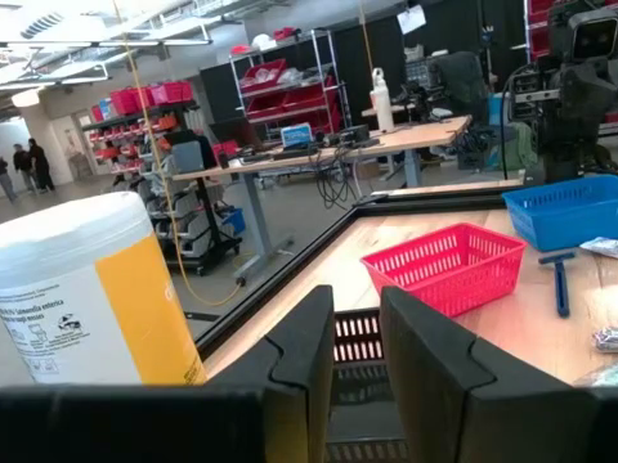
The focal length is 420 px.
Straight-line range from the fingertips to the black basket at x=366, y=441: 19 centimeters.
